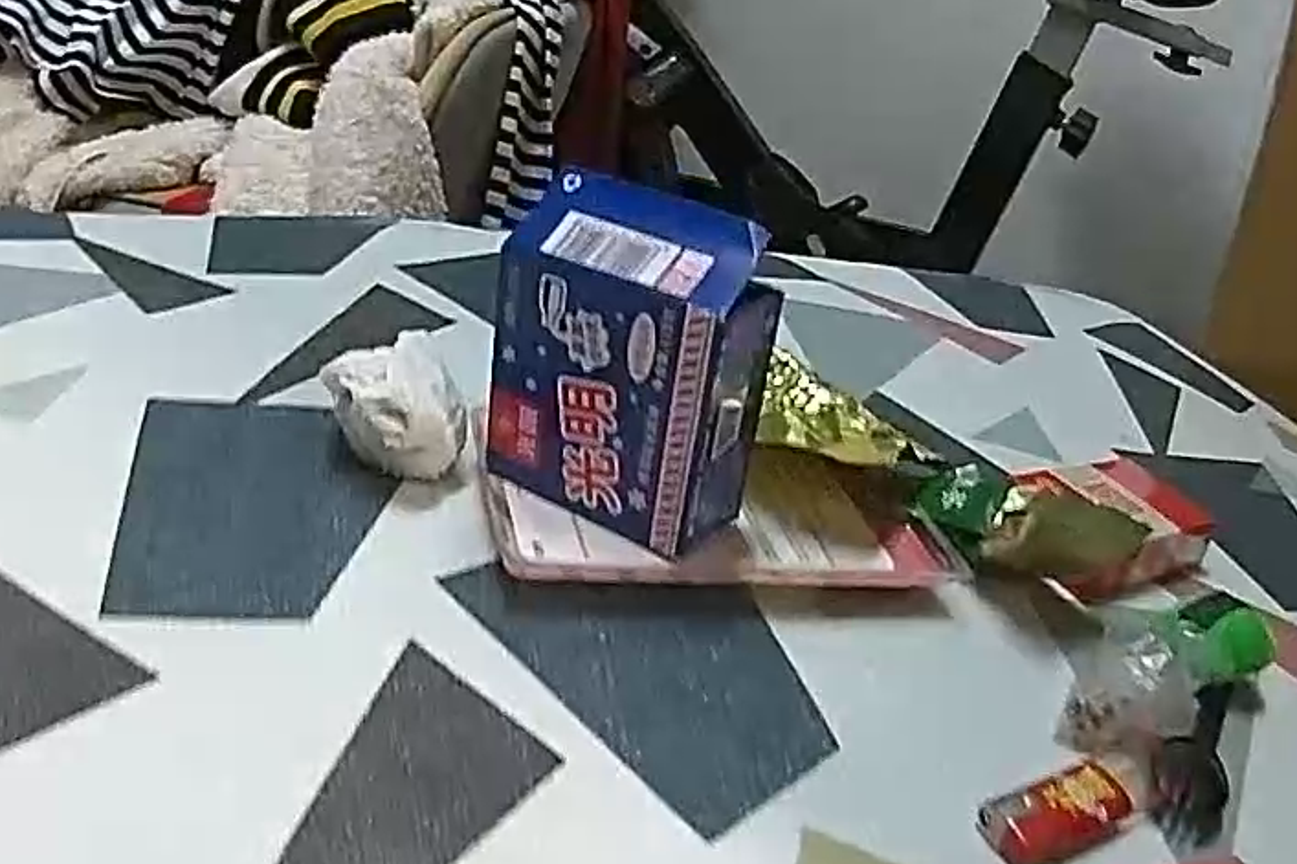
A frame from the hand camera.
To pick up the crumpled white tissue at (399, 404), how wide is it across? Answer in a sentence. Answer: The real width of the crumpled white tissue at (399, 404) is roughly 4.5 centimetres.
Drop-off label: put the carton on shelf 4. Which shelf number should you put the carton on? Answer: Shelf 4
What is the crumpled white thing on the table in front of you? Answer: It looks like a crumpled tissue.
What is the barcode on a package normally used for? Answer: It is scanned to identify the product, such as at a checkout.
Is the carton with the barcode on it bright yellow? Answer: No, it's blue.
